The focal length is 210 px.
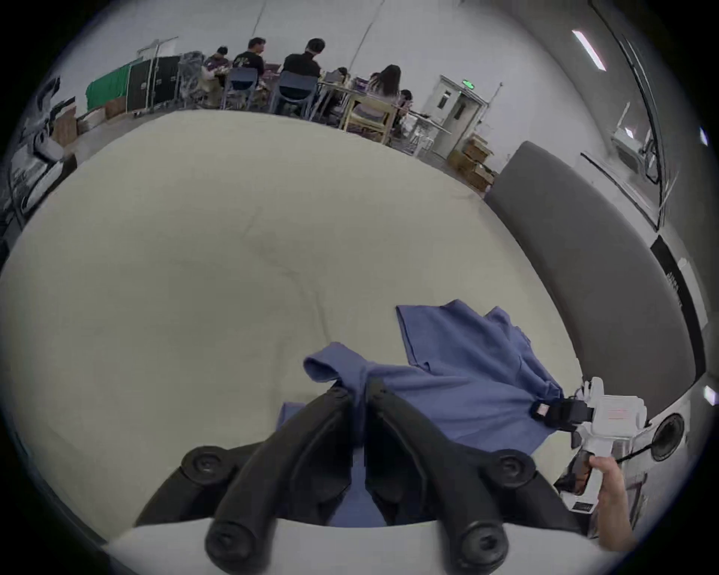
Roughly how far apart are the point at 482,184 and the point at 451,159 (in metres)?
1.18

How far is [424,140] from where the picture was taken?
7.790 feet

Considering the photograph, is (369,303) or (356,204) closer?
(369,303)

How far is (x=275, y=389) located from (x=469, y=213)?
0.89 m

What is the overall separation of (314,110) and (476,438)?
353.5 cm

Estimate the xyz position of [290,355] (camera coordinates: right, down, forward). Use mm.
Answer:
(-75, 72, 214)

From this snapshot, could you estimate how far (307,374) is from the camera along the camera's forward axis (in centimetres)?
20.6

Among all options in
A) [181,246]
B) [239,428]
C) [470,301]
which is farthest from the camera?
[470,301]

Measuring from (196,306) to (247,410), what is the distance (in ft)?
0.43

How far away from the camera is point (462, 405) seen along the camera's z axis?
0.19 meters

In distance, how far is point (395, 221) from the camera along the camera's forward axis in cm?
46.8

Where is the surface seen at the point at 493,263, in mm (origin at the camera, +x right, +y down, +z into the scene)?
(403, -76, 562)

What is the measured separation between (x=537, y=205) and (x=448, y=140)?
19.419 feet

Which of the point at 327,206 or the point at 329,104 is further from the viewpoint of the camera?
the point at 329,104

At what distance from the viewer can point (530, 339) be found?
1.359ft

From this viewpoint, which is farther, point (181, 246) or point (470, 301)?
point (470, 301)

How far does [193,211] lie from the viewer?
27.7 centimetres

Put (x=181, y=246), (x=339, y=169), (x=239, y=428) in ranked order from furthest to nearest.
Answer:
(x=339, y=169), (x=181, y=246), (x=239, y=428)

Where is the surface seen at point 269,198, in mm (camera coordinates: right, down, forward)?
(-173, -173, 362)

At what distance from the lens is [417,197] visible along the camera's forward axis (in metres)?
0.63

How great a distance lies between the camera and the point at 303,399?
19.1 centimetres

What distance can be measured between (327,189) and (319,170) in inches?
4.26

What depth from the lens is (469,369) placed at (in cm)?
27.8
